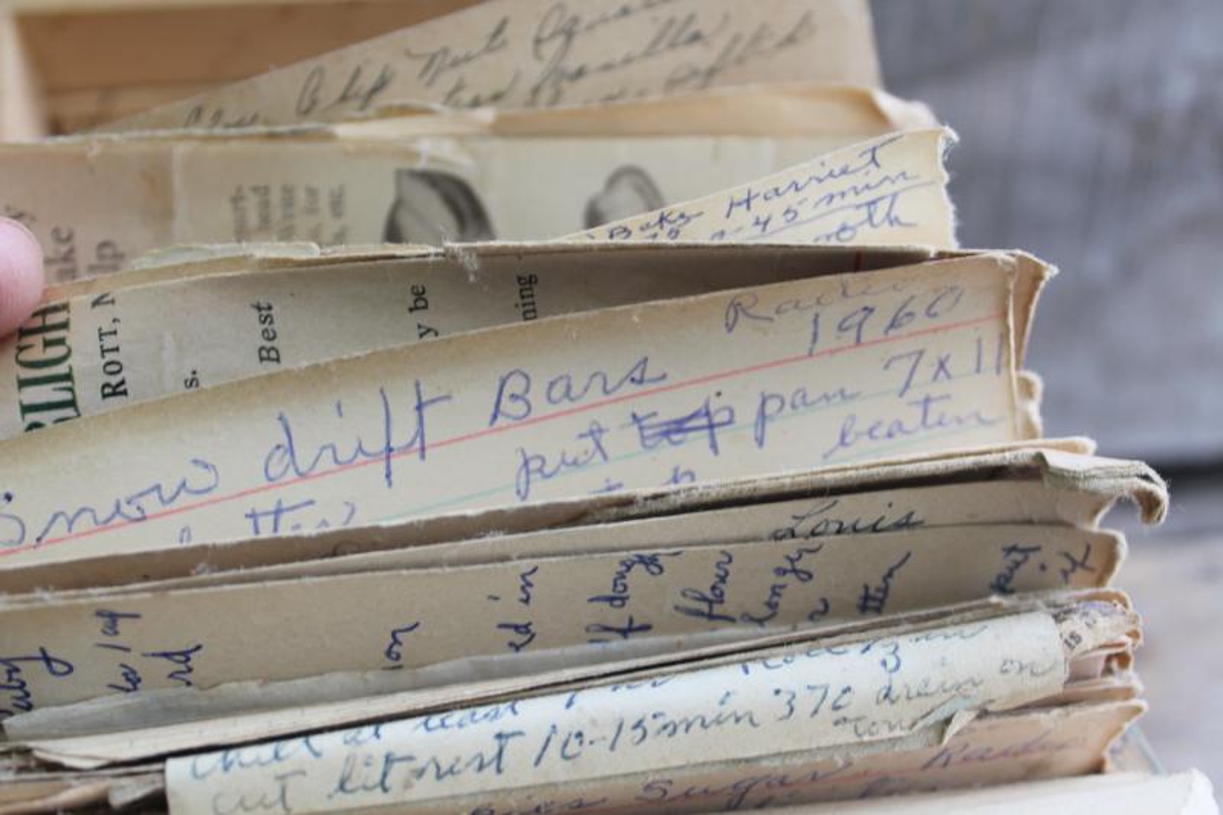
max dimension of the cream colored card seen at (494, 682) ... 11.8 cm.
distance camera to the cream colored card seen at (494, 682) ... 17.8 cm.
